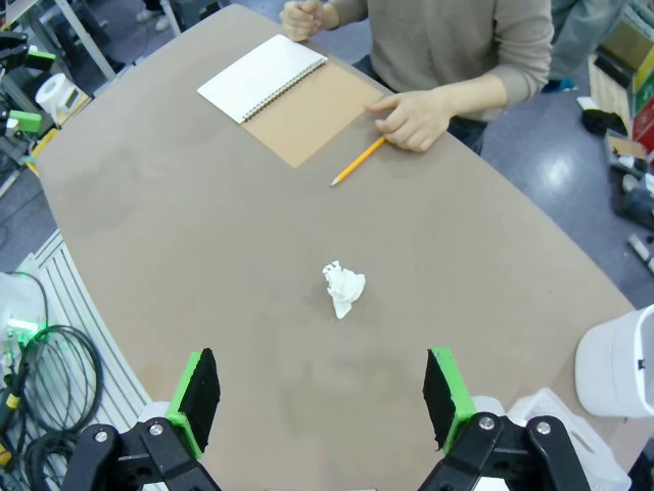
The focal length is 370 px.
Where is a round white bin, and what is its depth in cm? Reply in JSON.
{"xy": [614, 373], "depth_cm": 31.7}
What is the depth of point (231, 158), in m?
0.56
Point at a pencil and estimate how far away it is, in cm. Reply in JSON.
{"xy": [378, 143], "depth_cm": 54.2}
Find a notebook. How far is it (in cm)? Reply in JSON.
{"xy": [291, 96], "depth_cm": 59.9}
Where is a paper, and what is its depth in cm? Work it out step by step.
Position in the image: (345, 283)
Endpoints: (337, 261), (353, 302)
Size in the image = sqrt((353 - 337)^2 + (302 - 261)^2) = 44 px
Actual size: about 5.4 cm
Depth = focal length * actual size / size in the image = 370 * 5.4 / 44 = 45.4 cm
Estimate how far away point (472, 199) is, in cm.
51.0
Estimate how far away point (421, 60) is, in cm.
66.8
